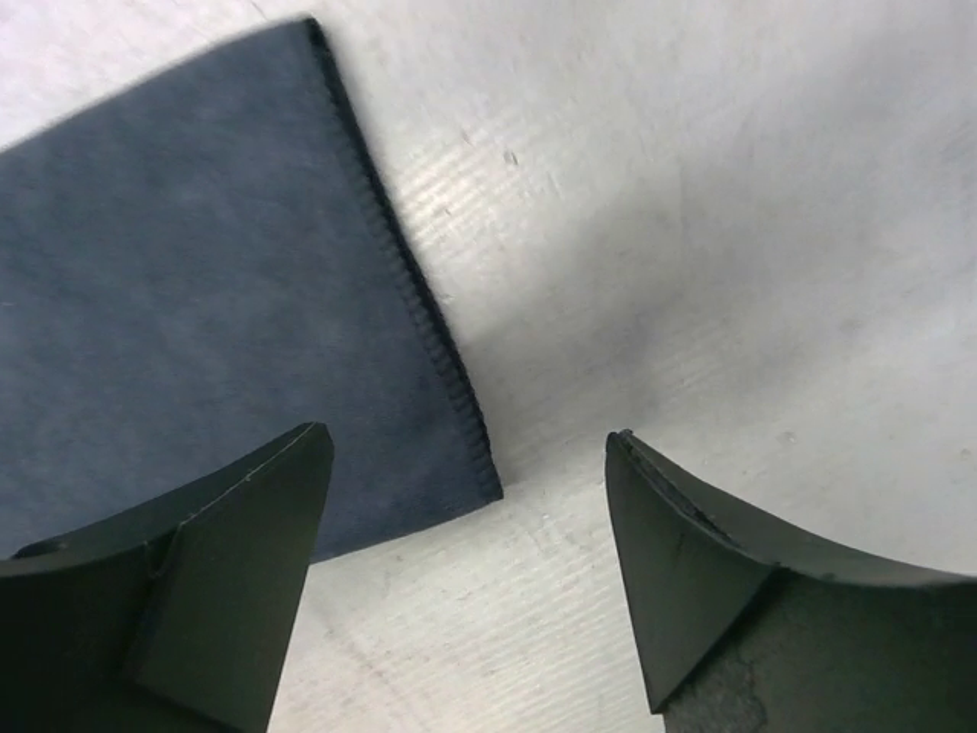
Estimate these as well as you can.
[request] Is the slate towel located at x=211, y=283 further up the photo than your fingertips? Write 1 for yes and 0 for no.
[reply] 1
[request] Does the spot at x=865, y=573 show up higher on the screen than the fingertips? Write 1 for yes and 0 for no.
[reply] 0
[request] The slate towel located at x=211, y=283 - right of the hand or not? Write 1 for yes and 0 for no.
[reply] 0
